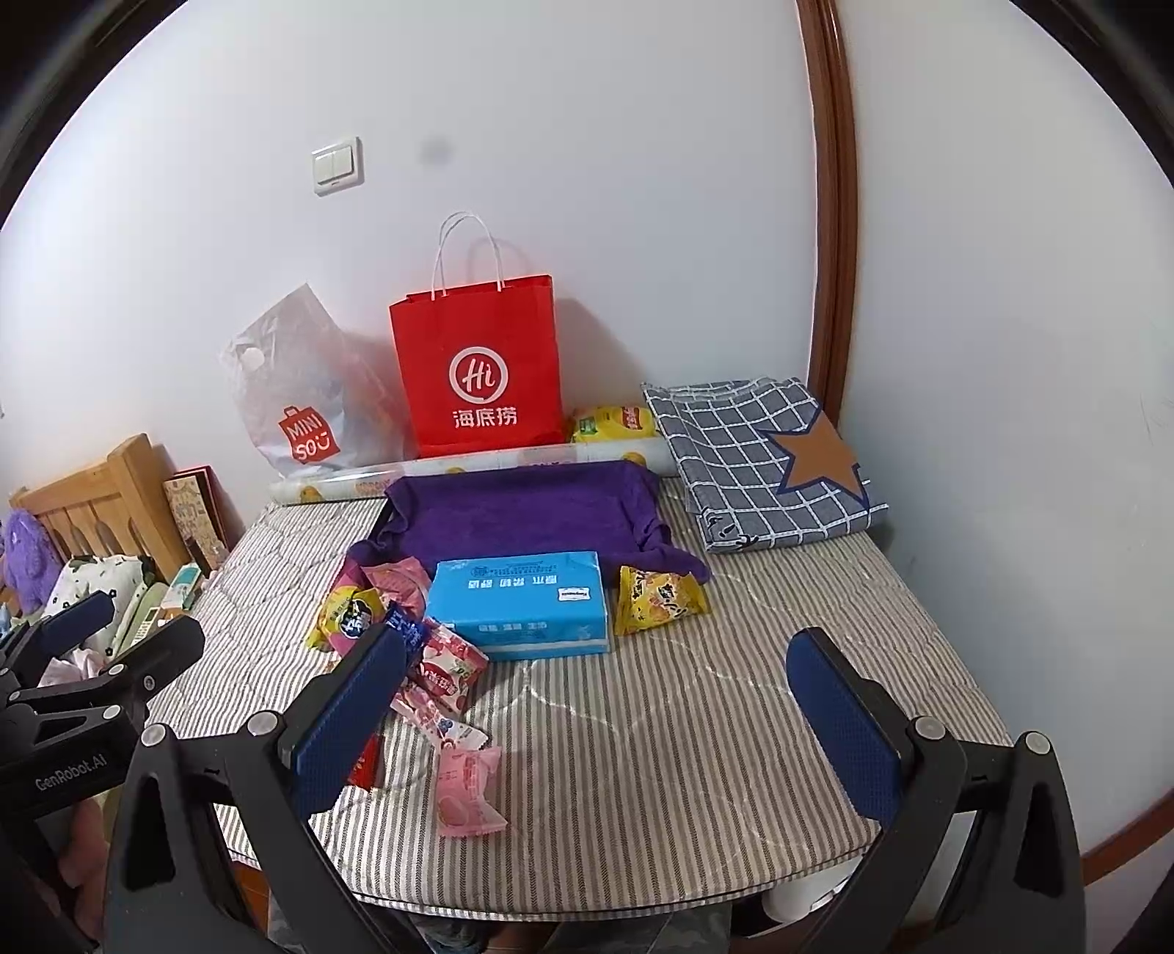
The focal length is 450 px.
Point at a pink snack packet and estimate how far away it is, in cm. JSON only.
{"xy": [462, 809], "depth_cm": 24.6}
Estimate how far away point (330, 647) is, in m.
0.39
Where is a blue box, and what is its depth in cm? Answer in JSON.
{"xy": [519, 607], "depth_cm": 36.1}
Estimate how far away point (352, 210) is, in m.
0.53
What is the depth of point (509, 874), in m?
0.22
